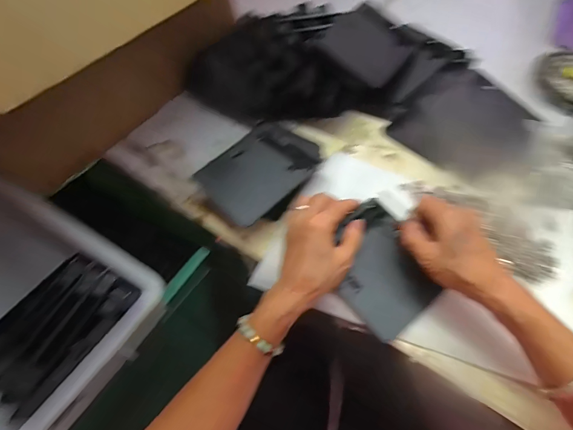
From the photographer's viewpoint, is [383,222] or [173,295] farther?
[173,295]

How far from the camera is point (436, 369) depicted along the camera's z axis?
1.061 feet

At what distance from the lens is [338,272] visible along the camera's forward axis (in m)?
0.341

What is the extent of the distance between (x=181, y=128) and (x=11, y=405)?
1.237 feet

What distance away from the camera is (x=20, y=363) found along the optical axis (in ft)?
1.119

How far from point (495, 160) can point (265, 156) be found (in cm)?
31.5

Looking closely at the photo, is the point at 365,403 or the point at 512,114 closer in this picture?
the point at 512,114

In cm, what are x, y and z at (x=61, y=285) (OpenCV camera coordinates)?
(-22.6, 7.2, 37.4)

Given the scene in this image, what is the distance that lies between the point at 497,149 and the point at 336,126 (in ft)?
0.767

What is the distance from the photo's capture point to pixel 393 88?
1.586 feet

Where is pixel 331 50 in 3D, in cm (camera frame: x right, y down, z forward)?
(6.2, -22.1, 45.1)

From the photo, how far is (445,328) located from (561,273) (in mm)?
144

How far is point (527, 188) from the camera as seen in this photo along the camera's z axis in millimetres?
403

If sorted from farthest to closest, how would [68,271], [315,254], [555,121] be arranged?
1. [555,121]
2. [68,271]
3. [315,254]

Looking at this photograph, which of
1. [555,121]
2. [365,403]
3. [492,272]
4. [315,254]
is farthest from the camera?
[365,403]

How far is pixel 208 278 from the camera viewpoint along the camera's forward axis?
54.6cm

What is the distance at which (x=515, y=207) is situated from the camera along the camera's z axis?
0.391 m

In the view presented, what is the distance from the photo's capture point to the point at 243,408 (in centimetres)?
35.0

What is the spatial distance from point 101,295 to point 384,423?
1.737 ft

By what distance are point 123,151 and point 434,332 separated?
1.560ft

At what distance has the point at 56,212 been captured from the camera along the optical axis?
1.831ft

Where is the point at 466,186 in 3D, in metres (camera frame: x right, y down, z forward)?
(0.239, -0.037, 0.425)
